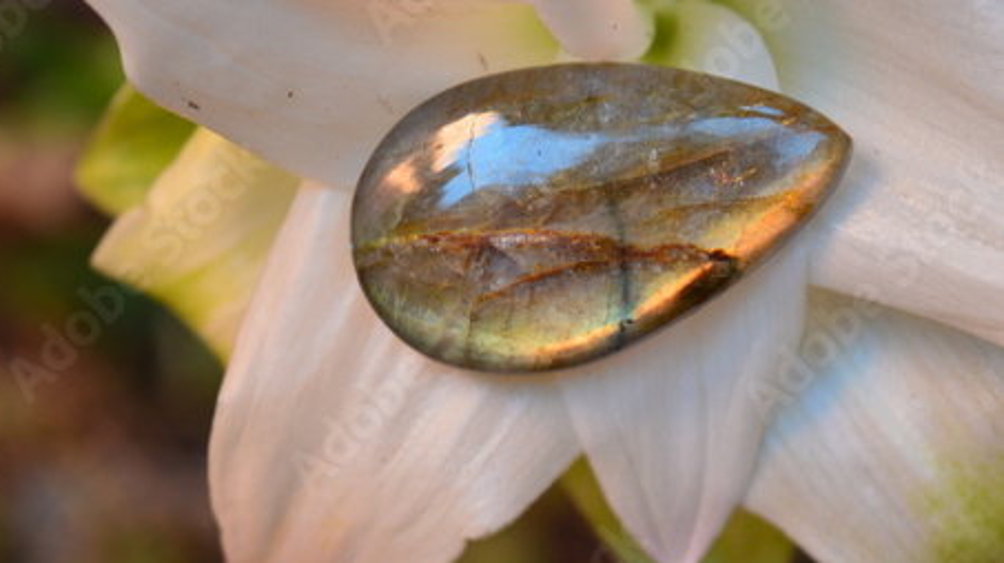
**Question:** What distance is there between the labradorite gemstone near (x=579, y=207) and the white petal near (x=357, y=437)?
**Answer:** roughly 0.025 m

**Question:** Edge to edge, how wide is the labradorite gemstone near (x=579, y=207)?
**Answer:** roughly 0.019 m

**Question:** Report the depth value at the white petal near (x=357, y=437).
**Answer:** roughly 0.135 m

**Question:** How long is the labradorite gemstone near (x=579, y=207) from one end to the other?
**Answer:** roughly 0.033 m

